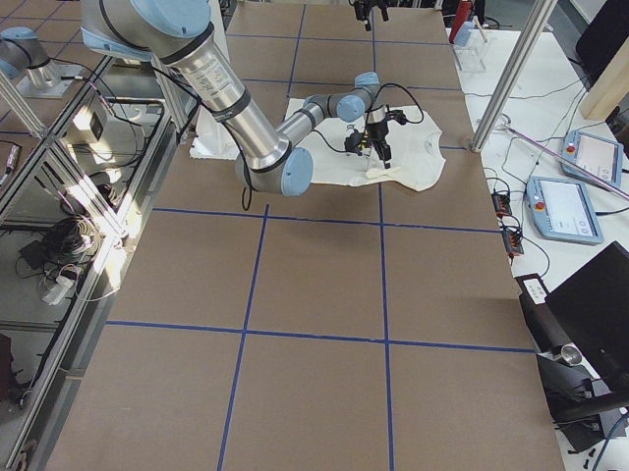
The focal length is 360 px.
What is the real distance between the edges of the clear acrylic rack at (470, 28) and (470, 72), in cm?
22.7
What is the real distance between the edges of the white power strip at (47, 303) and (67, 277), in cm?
16.3
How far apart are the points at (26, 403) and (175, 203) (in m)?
1.164
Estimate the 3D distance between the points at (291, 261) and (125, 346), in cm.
52.1
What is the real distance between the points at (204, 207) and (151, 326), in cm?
43.6
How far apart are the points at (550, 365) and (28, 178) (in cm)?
195.1
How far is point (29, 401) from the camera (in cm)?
156.5
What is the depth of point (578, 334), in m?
0.935
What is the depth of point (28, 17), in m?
2.093
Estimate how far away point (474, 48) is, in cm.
193.8
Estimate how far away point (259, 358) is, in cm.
97.9
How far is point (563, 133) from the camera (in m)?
1.650
